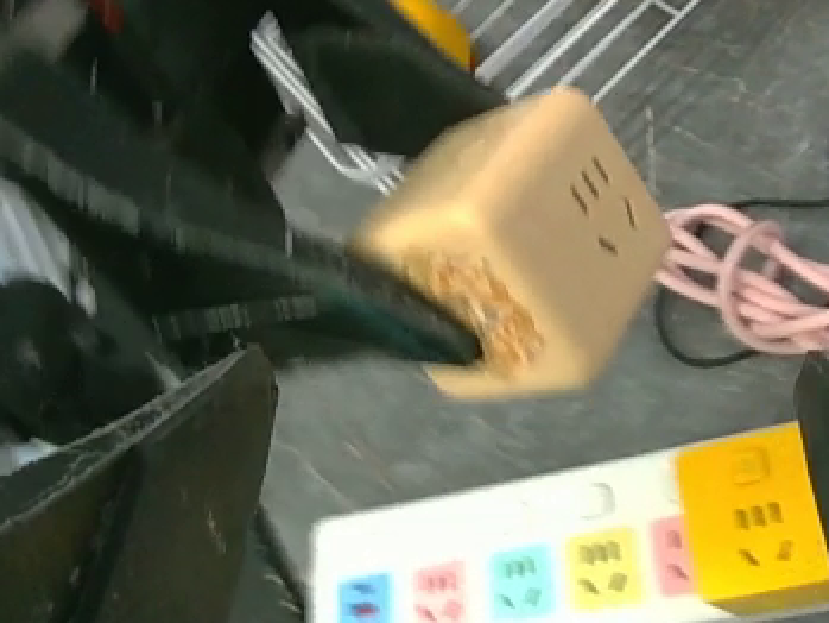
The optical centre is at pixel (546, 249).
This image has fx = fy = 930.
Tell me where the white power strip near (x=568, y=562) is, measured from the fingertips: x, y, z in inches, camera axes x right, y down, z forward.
(0.5, 4.9, 11.1)
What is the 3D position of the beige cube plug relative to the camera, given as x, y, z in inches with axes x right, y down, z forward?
(-0.2, -0.2, 8.4)
